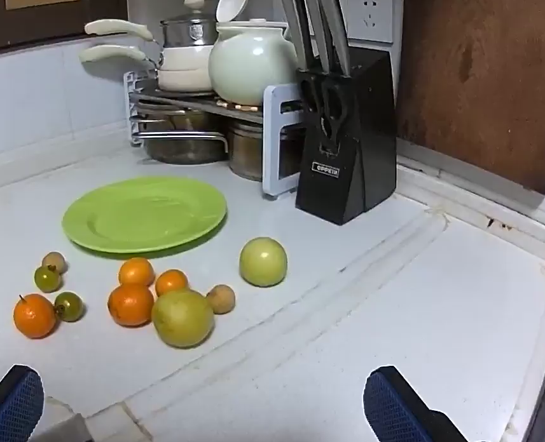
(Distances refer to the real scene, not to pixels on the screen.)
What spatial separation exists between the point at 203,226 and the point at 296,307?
161 millimetres

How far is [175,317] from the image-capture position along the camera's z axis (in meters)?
0.295

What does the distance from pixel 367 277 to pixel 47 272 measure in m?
0.346

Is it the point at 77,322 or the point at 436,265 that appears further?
the point at 436,265

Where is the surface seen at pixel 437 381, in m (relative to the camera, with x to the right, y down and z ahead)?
(0.146, 0.131, 0.294)

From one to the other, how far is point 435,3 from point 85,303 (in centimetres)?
59.6

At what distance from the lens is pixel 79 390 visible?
0.258 m

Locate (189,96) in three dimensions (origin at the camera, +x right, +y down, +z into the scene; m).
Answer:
(-0.139, -0.219, 0.651)

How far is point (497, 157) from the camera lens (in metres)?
0.486

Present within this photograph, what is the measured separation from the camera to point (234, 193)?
60.9 cm

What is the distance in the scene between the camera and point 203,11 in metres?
0.658

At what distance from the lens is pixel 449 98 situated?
1.681 feet

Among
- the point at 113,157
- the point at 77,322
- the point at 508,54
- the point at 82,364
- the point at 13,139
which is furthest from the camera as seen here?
the point at 113,157

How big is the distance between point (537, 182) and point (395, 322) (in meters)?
0.307

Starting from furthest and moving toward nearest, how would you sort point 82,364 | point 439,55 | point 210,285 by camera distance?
1. point 439,55
2. point 210,285
3. point 82,364

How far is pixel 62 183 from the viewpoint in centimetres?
62.8

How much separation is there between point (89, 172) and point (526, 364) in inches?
28.96

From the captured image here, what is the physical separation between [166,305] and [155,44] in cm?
61.8

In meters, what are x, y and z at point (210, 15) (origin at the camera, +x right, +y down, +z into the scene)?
(-0.100, -0.383, 0.649)

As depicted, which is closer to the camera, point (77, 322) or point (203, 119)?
point (77, 322)

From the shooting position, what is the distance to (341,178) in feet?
1.663

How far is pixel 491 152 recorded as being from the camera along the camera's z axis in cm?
49.1
